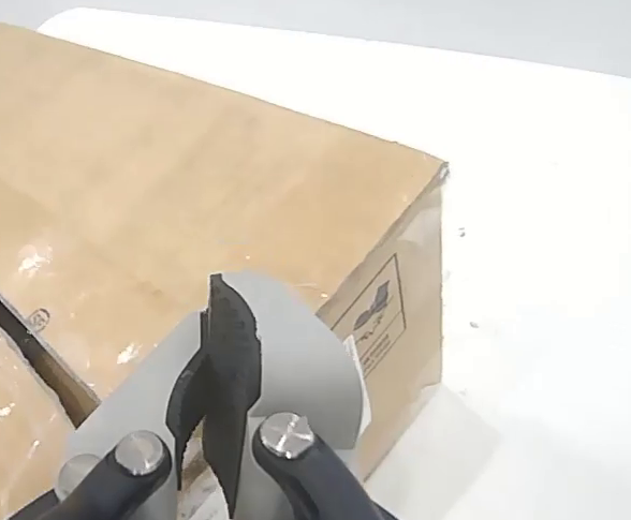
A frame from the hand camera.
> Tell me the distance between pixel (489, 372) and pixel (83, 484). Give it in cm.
around 24.6 cm
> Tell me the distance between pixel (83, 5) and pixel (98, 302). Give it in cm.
around 236.1 cm
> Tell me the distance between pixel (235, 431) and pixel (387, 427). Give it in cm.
around 15.5 cm
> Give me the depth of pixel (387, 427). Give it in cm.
around 24.1 cm
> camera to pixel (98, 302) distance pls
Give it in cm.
around 15.8 cm
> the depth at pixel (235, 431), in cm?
around 10.0 cm
